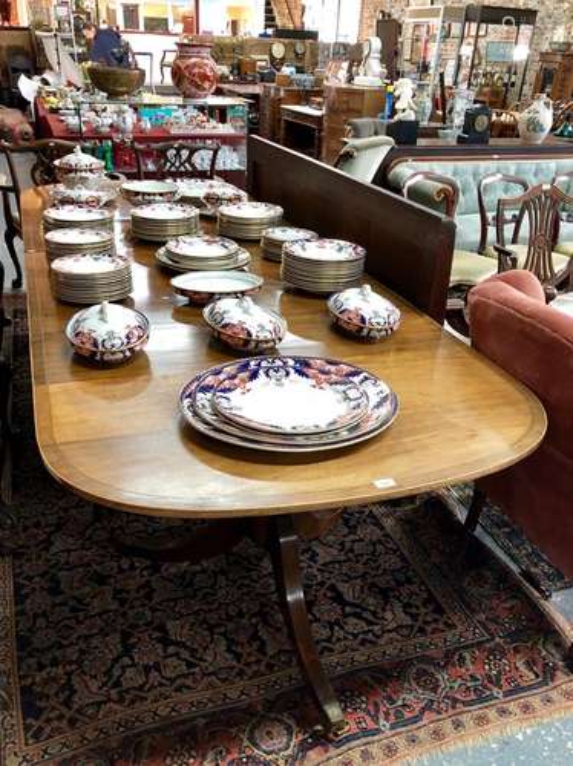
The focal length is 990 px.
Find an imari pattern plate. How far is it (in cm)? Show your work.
Position in the image: (291, 397)
Edge pixels: (213, 397), (366, 399)
Apparent span = √((366 − 213)² + (399 − 397)²) = 153 px
True span ≈ 38.5 cm
Depth = focal length × true span ÷ apparent span = 990 × 38.5 ÷ 153 = 249.1 cm
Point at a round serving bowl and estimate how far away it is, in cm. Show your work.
Position in the image: (215, 285)
Edge pixels: (172, 288), (262, 281)
Apparent span = √((262 − 172)² + (288 − 281)²) = 90 px
True span ≈ 28.4 cm
Depth = focal length × true span ÷ apparent span = 990 × 28.4 ÷ 90 = 312.4 cm
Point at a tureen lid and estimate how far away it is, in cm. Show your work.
Position in the image: (108, 327)
Edge pixels: (66, 330), (147, 325)
Apparent span = √((147 − 66)² + (330 − 325)²) = 81 px
True span ≈ 22.0 cm
Depth = focal length × true span ÷ apparent span = 990 × 22.0 ÷ 81 = 268.9 cm
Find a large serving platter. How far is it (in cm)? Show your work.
Position in the image: (282, 441)
Edge pixels: (180, 405), (396, 414)
Apparent span = √((396 − 180)² + (414 − 405)²) = 216 px
True span ≈ 53.0 cm
Depth = focal length × true span ÷ apparent span = 990 × 53.0 ÷ 216 = 242.9 cm
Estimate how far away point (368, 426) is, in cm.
241.5
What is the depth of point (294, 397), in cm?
250.7
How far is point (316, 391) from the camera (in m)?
2.53
